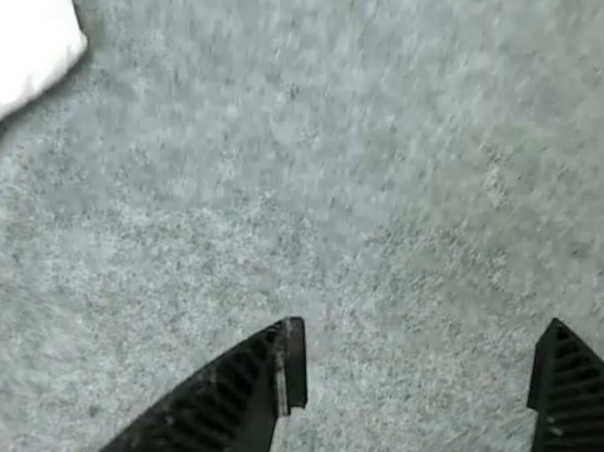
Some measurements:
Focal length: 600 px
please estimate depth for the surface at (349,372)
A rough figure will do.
approx. 21 cm
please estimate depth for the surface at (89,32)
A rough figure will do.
approx. 20 cm
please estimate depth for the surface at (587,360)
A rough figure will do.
approx. 11 cm
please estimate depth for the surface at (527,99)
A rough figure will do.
approx. 22 cm
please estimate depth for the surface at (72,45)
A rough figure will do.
approx. 19 cm
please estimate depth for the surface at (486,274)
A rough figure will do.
approx. 22 cm
